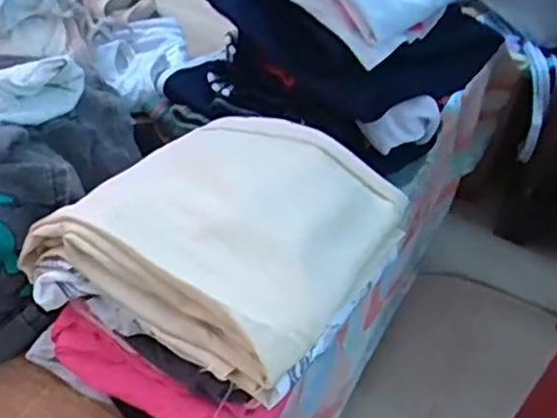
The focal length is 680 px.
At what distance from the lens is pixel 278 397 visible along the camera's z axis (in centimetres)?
42.9

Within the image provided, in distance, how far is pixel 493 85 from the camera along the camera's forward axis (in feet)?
3.674

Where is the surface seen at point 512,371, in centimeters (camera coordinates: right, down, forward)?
(39.2, 27.2, 117.0)

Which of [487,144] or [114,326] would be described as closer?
[114,326]

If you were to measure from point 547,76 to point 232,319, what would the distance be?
0.868 meters

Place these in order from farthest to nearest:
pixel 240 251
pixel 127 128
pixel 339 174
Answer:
pixel 127 128
pixel 339 174
pixel 240 251

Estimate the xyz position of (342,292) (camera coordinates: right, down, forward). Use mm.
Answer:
(46, 60, 495)

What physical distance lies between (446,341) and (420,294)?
0.097m

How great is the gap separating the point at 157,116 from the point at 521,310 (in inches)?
27.22

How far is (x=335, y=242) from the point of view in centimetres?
53.0

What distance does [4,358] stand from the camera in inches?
21.00

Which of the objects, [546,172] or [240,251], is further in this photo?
[546,172]

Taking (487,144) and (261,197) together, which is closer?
(261,197)

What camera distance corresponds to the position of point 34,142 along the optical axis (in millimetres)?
620

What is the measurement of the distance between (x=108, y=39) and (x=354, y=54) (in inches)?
15.07

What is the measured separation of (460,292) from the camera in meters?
1.131

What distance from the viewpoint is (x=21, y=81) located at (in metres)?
0.604

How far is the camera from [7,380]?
0.522m

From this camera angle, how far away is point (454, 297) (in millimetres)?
1141

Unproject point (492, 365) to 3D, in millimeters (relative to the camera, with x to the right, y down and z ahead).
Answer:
(360, 264, 1176)

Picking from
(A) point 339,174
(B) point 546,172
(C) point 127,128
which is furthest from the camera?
(B) point 546,172

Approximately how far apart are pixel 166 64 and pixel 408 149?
32.7cm

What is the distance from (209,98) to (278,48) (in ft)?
0.345
